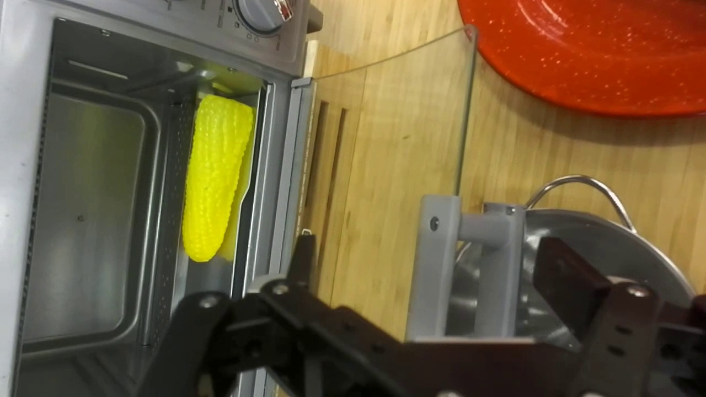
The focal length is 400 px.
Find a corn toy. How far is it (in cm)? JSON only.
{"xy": [216, 176], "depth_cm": 36.7}
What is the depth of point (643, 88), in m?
0.207
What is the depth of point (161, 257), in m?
0.461
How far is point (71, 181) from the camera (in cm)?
45.0
